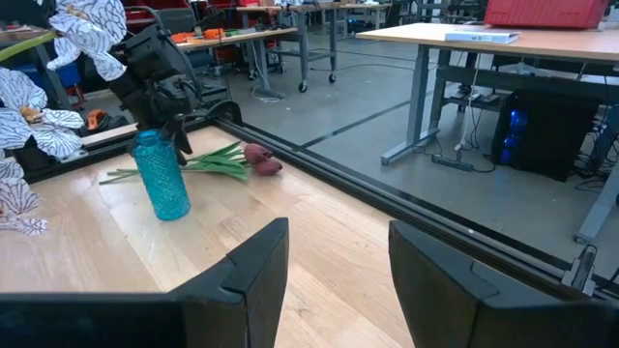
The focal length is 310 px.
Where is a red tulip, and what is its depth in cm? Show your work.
Location: (256, 154)
Endpoints: (244, 154), (272, 154)
Span in the image = 272 - 244 = 28 px
Physical span ~ 5.1 cm
Depth = focal length * physical span / span in the image = 310 * 5.1 / 28 = 56.5 cm
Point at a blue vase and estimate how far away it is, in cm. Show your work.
Location: (153, 149)
Endpoints: (147, 131), (173, 220)
Span in the image = sqrt((173 - 147)**2 + (220 - 131)**2) = 93 px
Physical span ~ 14.0 cm
Depth = focal length * physical span / span in the image = 310 * 14.0 / 93 = 46.7 cm
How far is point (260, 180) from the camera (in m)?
0.57
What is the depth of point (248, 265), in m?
0.07
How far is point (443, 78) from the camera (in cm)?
249.8
